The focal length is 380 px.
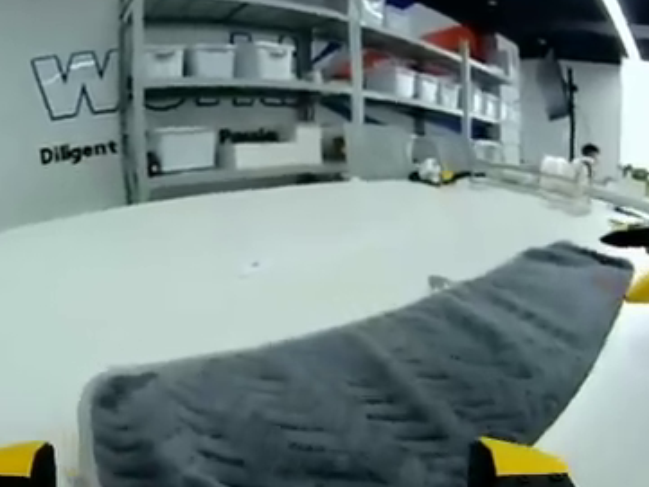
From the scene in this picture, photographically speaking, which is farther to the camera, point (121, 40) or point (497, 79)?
point (497, 79)

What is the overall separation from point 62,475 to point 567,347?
1.203 feet

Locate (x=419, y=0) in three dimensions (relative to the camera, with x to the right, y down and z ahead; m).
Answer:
(1.218, -2.812, 3.700)

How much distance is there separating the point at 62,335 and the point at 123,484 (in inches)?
8.37

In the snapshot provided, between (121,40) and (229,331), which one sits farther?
(121,40)

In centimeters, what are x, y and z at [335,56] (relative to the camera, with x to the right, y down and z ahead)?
(15.1, -166.7, 313.1)

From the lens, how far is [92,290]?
0.365 meters

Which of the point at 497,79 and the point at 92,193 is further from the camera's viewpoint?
the point at 497,79

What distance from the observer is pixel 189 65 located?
206.6 centimetres

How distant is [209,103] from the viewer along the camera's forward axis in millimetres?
2566

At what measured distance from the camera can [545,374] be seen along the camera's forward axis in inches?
9.14

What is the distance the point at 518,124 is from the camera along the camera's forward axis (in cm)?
471.6

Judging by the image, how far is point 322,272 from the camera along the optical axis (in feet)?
1.441

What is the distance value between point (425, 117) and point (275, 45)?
232.2cm

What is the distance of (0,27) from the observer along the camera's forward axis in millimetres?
1457

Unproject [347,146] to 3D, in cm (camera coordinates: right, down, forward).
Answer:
(15.8, -60.8, 235.2)

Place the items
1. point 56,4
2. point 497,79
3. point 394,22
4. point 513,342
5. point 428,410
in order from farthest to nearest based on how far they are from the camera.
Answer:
1. point 497,79
2. point 394,22
3. point 56,4
4. point 513,342
5. point 428,410

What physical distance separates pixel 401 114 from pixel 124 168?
2.774 meters

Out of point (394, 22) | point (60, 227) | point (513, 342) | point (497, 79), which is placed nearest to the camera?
point (513, 342)

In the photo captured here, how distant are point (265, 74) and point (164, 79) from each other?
0.615 metres

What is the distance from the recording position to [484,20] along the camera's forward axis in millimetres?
4124

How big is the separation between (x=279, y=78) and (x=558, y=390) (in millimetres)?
2369

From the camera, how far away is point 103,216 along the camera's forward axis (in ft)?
2.452
